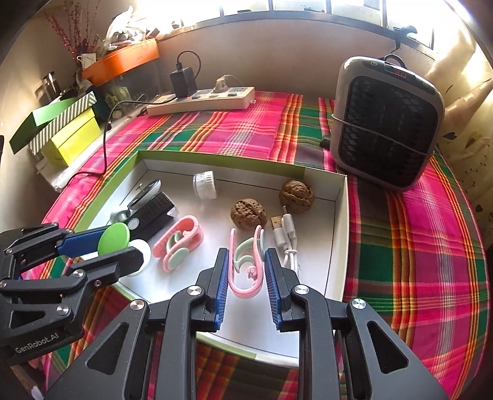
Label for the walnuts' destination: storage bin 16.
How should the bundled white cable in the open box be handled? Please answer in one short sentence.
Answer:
Grasp it gently by the bundle and avoid pulling on its connectors.
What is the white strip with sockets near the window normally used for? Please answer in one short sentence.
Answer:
It is normally used to supply electricity to several devices from one outlet.
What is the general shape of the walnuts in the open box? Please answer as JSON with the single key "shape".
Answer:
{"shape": "round"}
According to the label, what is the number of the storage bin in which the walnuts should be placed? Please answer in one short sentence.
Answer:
The walnuts should be placed in storage bin 16.
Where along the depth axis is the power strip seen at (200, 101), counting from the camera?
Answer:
~12.9 inches
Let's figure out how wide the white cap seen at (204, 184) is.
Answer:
~0.8 inches
